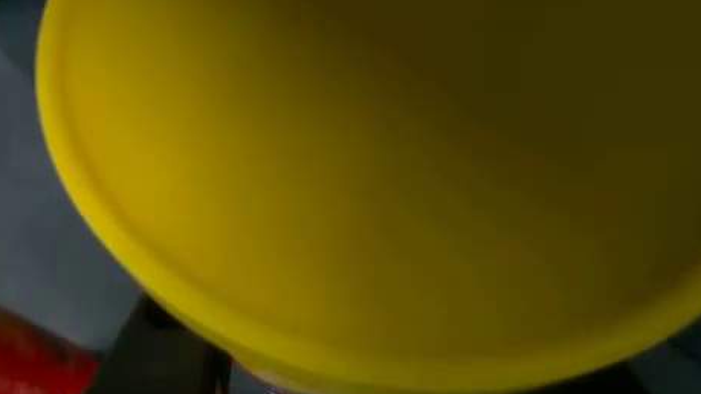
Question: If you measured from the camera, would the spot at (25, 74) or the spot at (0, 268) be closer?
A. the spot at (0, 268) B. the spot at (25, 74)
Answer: A.

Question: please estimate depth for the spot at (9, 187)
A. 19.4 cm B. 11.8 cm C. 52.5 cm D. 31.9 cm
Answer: D.

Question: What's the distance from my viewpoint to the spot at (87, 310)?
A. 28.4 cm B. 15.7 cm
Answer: A.

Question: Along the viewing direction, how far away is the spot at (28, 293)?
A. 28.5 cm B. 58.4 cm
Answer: A.

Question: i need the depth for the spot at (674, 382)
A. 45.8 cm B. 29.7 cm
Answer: B.

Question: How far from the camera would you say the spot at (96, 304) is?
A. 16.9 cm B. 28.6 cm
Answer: B.

